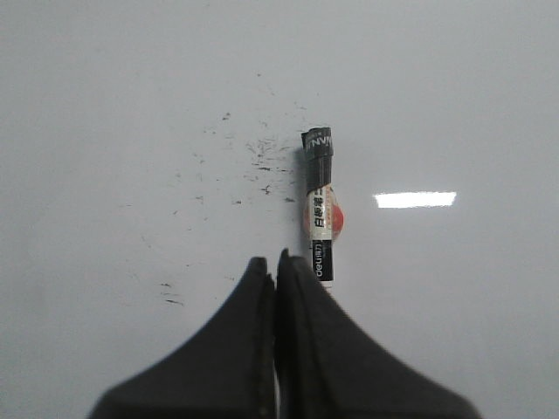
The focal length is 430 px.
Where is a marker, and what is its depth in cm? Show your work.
Position in the image: (317, 140)
Edges: (308, 208), (332, 206)
Size in the image = sqrt((332 - 308)^2 + (208 - 206)^2) = 24 px
Real size ≈ 1.7 cm
Distance from the camera = focal length * real size / size in the image = 430 * 1.7 / 24 = 30.5 cm
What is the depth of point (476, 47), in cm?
33.6
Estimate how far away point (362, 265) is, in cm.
32.4
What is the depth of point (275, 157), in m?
0.332
